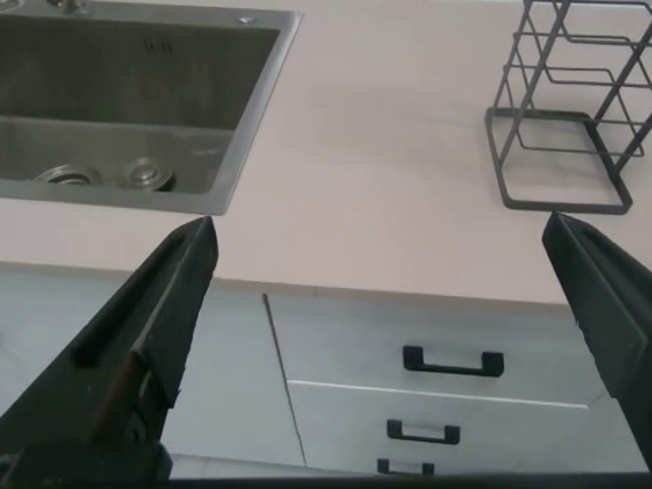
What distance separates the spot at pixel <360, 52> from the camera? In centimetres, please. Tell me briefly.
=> The camera is separated from the spot at pixel <360, 52> by 64.0 centimetres.
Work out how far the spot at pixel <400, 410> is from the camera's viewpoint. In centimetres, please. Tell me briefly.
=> The range from the camera to the spot at pixel <400, 410> is 63.2 centimetres.
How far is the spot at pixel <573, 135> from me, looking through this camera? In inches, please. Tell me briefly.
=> The distance between the lens and the spot at pixel <573, 135> is 19.8 inches.
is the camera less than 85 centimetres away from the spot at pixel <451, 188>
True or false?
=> True
